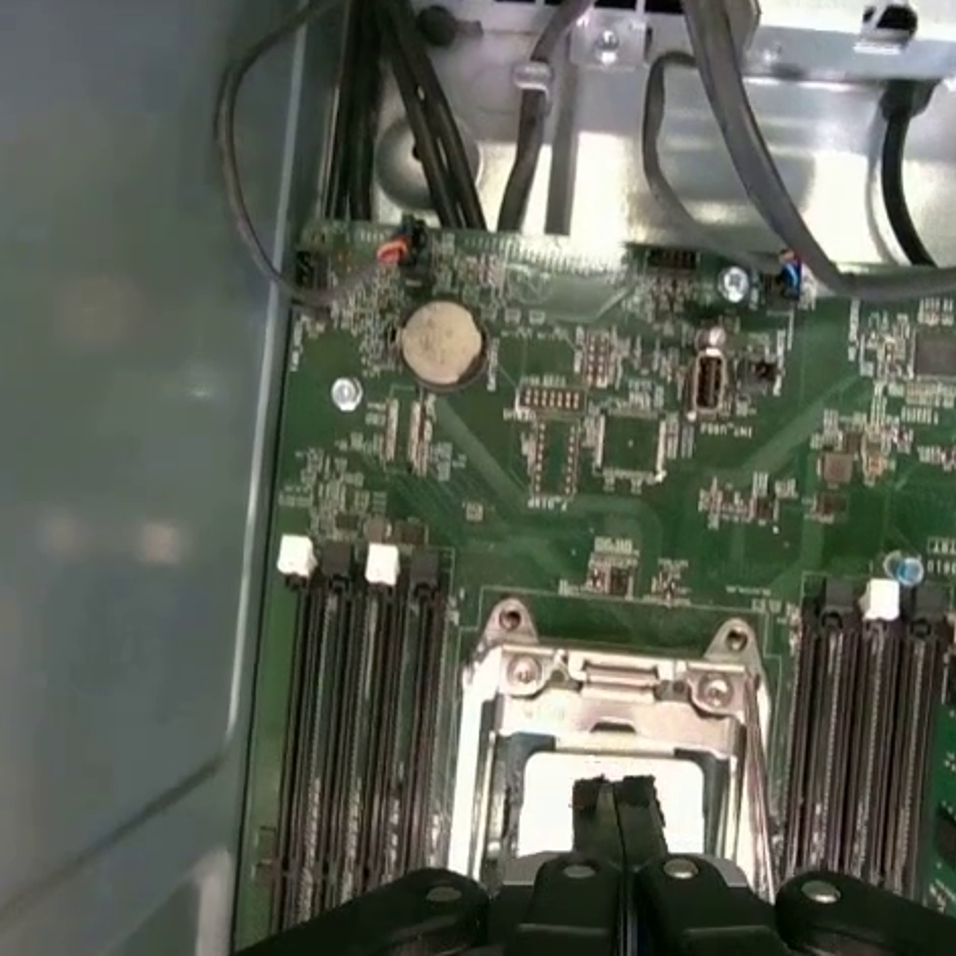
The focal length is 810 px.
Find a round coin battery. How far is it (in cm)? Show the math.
Position in the image: (437, 344)
Opposite edges: (412, 312), (476, 377)
Span in the image = sqrt((476 - 412)**2 + (377 - 312)**2) = 91 px
Actual span ~ 2.3 cm
Distance from the camera = focal length * actual span / span in the image = 810 * 2.3 / 91 = 20.5 cm
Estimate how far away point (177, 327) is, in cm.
15.5
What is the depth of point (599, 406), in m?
0.202
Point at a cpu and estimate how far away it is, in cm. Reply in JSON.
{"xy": [538, 814], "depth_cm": 19.1}
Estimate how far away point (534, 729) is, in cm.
19.2
